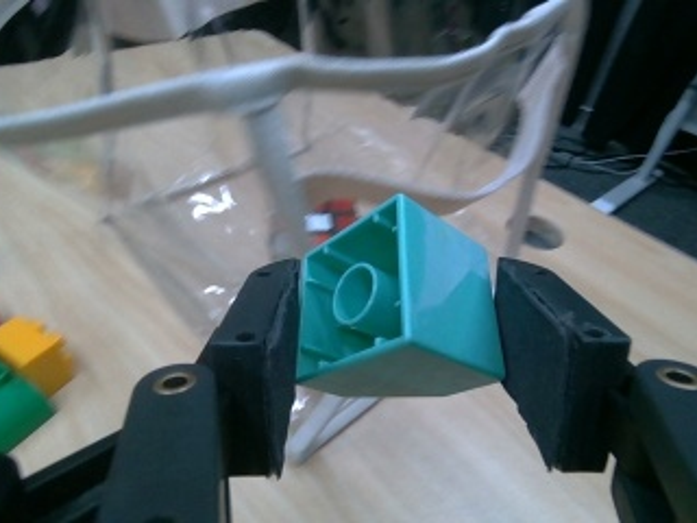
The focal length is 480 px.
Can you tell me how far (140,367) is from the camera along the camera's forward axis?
0.895ft

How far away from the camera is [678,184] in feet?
5.880

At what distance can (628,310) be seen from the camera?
34.7 centimetres

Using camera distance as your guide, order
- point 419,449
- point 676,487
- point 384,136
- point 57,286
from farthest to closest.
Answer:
point 384,136, point 57,286, point 419,449, point 676,487

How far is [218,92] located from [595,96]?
2.260 metres

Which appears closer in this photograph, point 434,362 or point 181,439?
point 181,439

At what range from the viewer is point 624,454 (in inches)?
2.61

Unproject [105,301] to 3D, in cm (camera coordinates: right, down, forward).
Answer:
(-15.5, 2.6, 30.5)

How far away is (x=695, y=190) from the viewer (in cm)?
177.3

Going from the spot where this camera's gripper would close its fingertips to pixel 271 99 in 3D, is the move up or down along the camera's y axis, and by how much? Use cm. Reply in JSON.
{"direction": "up", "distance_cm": 4.8}

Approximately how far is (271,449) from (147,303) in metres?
0.262

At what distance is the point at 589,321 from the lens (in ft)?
0.236

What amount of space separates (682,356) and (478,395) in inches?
6.22

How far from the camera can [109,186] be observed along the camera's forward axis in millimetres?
357

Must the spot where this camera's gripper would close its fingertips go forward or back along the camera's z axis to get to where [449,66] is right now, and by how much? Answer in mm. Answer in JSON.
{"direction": "forward", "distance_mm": 30}

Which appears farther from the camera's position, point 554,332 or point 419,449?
point 419,449

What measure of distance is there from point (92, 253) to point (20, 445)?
0.140 metres

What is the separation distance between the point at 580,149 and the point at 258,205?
189.8 centimetres

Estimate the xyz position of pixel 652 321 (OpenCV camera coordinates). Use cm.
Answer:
(22.2, 4.4, 34.0)

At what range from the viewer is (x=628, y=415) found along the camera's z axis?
65 mm

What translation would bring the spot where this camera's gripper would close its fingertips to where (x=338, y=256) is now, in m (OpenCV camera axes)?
(-0.013, -0.008, -0.010)

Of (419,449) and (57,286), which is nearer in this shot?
(419,449)

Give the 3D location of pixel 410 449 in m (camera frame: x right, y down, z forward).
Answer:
(0.033, 0.100, 0.251)

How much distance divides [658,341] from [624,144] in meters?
1.918

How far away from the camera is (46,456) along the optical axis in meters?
0.231

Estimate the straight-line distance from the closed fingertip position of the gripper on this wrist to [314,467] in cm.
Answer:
16.3

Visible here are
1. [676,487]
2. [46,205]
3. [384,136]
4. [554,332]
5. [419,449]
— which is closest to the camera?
[676,487]
